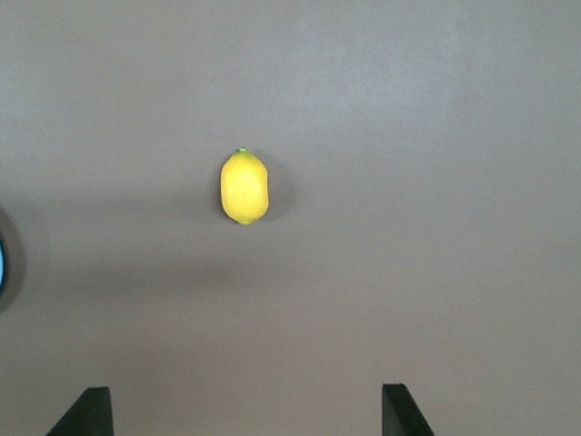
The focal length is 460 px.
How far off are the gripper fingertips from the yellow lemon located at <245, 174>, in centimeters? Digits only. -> 39.1
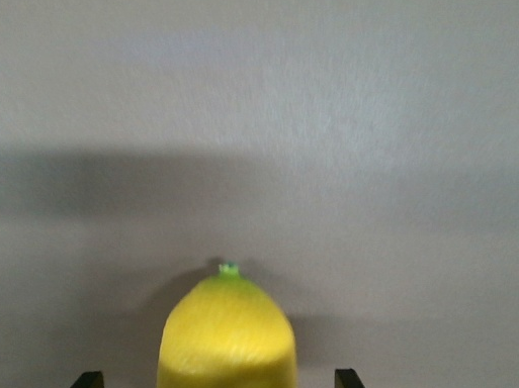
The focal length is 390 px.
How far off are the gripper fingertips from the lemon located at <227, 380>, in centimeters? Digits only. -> 2.2
